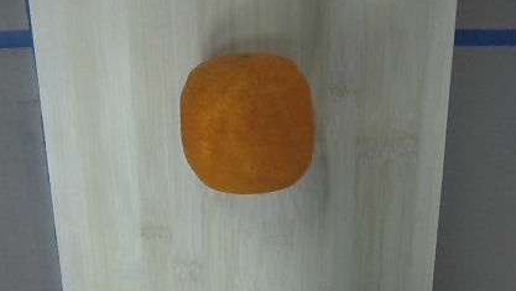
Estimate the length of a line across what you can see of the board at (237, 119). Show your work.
Physical size ≈ 24.1 cm
Opposite edges: (43, 119), (446, 119)
Size in pixels = 446 - 43 = 403 px
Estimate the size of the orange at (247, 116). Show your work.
Physical size ≈ 7.0 cm
Opposite edges: (247, 53), (247, 192)
Size in pixels = 192 - 53 = 139 px
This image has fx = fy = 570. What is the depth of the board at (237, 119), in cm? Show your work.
Depth = focal length × physical size / size in pixels = 570 × 24.1 / 403 = 34.1 cm
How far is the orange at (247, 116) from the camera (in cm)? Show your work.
Depth = focal length × physical size / size in pixels = 570 × 7.0 / 139 = 28.7 cm
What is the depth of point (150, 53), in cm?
33.0
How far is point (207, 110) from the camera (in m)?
0.275
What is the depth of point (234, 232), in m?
0.365
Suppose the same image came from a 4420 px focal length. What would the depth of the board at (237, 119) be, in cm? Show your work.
Depth = focal length × physical size / size in pixels = 4420 × 24.1 / 403 = 264.3 cm
